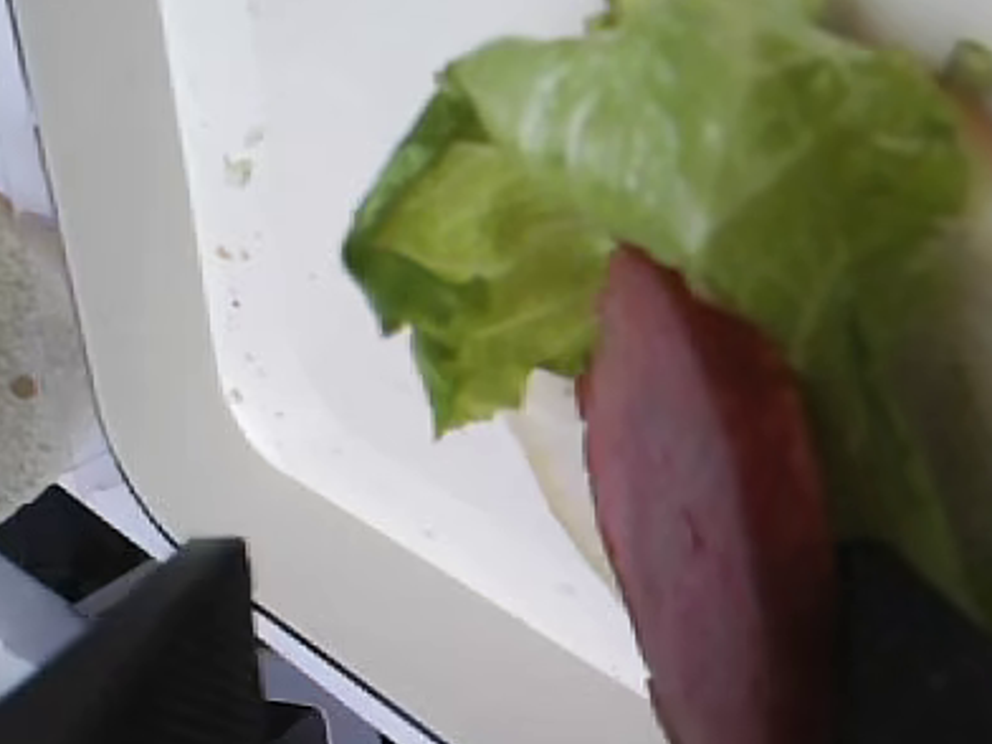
1. How should I move — left/right, up/down — so the gripper aims at the lettuce @ (x=778, y=158)? Reply in plain English.
The move is 2.2 centimeters to the right and 4.5 centimeters up.
